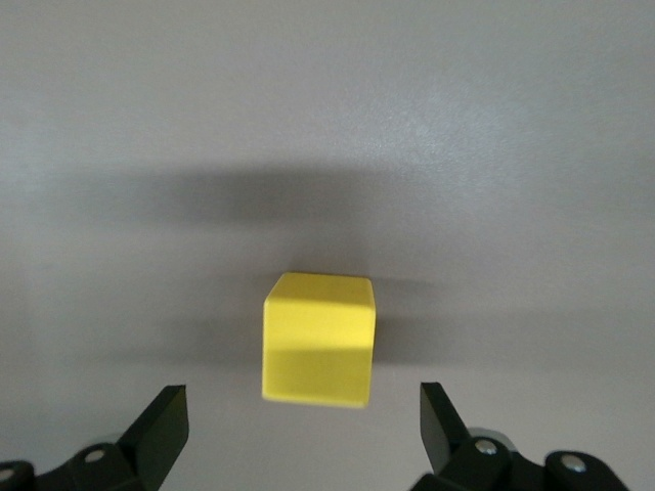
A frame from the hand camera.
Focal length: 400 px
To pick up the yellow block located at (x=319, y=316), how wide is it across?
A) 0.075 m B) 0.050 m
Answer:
B
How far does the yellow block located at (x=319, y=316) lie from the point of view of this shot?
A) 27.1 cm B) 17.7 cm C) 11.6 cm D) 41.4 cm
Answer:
B
